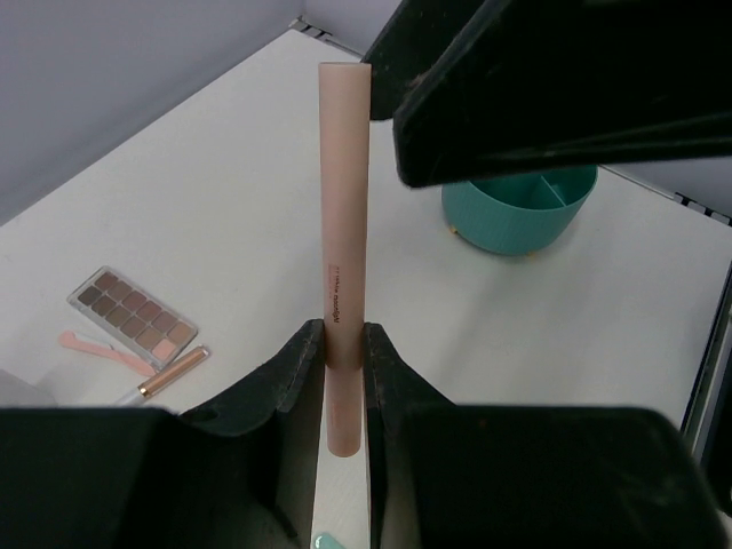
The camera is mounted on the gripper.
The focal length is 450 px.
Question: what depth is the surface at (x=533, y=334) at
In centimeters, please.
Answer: Maybe 45.0 centimeters.

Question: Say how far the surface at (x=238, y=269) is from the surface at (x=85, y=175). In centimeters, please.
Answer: The distance is about 24.1 centimeters.

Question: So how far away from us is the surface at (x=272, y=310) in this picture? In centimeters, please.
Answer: Maybe 45.2 centimeters.

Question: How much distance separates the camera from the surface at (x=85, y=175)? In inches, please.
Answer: The camera is 21.1 inches from the surface at (x=85, y=175).

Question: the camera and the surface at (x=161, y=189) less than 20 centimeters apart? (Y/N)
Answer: N

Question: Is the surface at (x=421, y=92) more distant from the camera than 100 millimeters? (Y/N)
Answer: N

